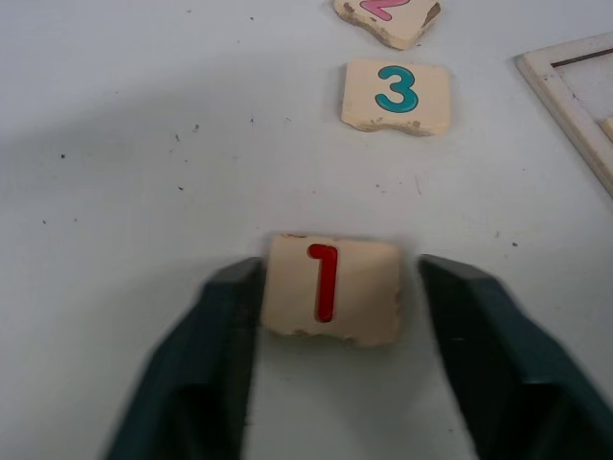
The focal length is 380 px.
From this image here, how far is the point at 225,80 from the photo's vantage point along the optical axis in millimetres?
132

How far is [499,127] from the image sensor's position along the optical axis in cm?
13.1

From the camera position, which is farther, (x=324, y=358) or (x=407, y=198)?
(x=407, y=198)

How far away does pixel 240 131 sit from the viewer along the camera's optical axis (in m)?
0.124

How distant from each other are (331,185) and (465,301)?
2.26 inches

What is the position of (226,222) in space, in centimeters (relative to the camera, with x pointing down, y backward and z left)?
(-0.1, -11.1, 2.4)

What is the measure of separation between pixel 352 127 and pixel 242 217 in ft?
0.159

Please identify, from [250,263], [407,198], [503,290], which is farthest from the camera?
[407,198]

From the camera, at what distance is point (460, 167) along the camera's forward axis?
124mm

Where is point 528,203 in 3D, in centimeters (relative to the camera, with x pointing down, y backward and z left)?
(-0.8, -12.1, -7.1)

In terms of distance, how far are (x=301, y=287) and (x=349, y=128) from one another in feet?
0.188

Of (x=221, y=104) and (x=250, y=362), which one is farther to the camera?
(x=221, y=104)

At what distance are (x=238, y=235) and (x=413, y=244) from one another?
52 mm

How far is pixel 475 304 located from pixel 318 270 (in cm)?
4.5

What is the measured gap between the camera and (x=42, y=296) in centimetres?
10.0

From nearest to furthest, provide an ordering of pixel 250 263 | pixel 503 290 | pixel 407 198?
pixel 503 290 < pixel 250 263 < pixel 407 198

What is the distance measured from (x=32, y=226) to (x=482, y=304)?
119 millimetres

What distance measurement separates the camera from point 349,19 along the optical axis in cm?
14.7

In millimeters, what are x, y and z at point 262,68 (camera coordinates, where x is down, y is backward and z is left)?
(-57, -135, 16)

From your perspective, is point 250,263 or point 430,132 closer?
point 250,263

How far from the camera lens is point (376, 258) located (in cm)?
10.7

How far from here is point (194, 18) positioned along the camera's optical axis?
0.143 metres

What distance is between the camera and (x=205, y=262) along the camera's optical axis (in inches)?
4.19
